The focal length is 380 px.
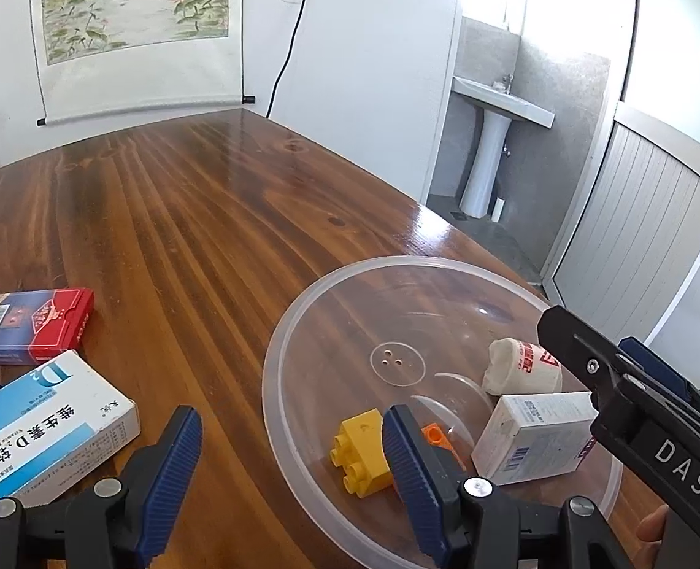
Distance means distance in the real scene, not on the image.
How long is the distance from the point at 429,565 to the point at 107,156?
60.8 cm

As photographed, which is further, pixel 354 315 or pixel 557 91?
pixel 557 91

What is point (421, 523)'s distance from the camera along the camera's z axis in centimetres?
7.3

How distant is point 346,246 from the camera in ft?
1.10

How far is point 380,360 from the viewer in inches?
9.28

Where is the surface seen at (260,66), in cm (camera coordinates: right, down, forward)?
(-24.5, -67.3, 99.5)

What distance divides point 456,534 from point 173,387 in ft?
0.60

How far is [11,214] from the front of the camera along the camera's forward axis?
31.8 cm

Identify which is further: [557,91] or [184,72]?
[557,91]

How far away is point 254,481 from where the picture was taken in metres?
0.16

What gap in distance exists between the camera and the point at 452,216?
2.13 meters

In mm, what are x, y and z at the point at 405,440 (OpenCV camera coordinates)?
(16, 41, 94)

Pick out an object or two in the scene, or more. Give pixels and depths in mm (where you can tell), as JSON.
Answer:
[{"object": "clear round plastic bowl", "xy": [296, 336]}, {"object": "blue-and-white medicine box", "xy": [34, 437], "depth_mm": 116}, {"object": "yellow toy brick", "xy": [360, 453], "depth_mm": 153}, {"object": "red-and-blue card box", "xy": [34, 327], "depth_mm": 180}, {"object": "wooden table", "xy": [184, 226], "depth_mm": 326}]

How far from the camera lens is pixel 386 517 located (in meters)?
0.16

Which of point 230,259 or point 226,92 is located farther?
point 226,92

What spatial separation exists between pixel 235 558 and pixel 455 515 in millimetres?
120

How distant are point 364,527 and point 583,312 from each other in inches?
60.84

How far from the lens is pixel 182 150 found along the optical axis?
1.604 feet
